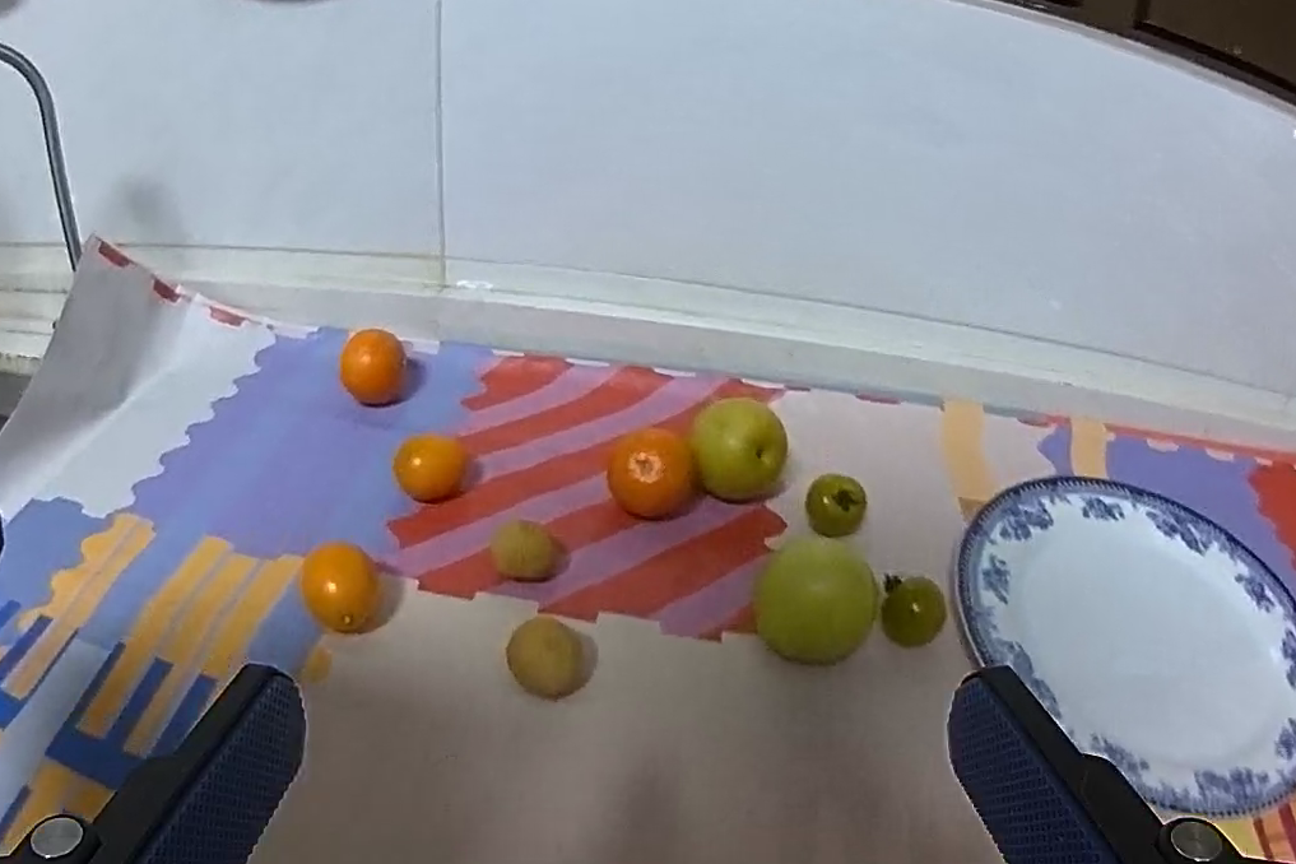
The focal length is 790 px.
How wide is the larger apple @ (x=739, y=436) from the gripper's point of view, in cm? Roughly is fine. The real-world width of the larger apple @ (x=739, y=436) is close to 4 cm.
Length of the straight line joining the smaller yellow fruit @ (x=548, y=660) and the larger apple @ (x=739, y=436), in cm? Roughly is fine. Taking depth into account, the smaller yellow fruit @ (x=548, y=660) and the larger apple @ (x=739, y=436) are 14 cm apart.
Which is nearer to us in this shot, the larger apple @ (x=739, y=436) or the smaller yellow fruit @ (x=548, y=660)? Between the larger apple @ (x=739, y=436) and the smaller yellow fruit @ (x=548, y=660), the one more in the foreground is the smaller yellow fruit.
